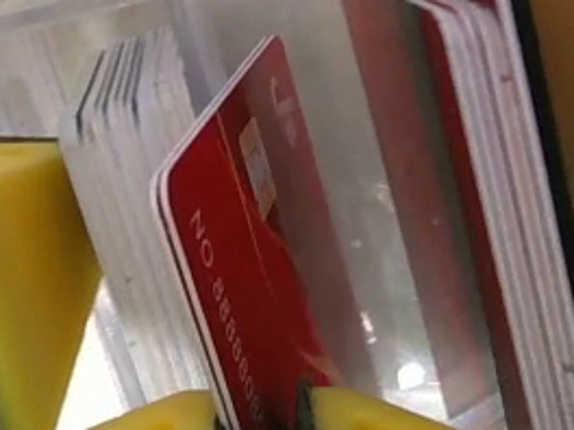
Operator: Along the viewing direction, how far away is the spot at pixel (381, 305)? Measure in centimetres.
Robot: 15.3 centimetres
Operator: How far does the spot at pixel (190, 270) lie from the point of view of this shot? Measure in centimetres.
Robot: 8.4 centimetres
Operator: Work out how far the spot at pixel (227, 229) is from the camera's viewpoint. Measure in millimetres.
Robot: 95 millimetres
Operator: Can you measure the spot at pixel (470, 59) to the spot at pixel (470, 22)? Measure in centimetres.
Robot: 0.4 centimetres
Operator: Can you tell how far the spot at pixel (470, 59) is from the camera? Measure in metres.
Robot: 0.083 metres
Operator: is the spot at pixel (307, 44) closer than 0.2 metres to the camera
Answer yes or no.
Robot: Yes
